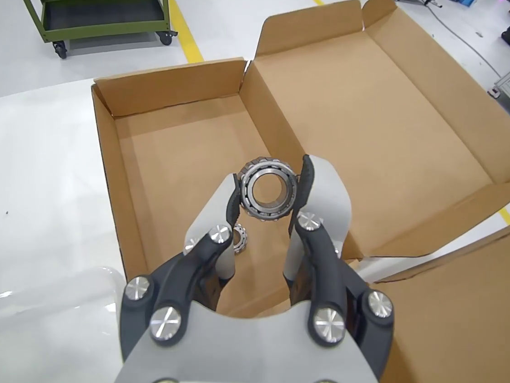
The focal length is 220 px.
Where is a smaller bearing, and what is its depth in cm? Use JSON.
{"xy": [243, 241], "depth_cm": 25.9}
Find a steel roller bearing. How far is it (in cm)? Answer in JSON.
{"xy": [259, 167], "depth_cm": 12.5}
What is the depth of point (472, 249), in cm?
18.0
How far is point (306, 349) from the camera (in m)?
0.05
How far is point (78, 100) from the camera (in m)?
0.33
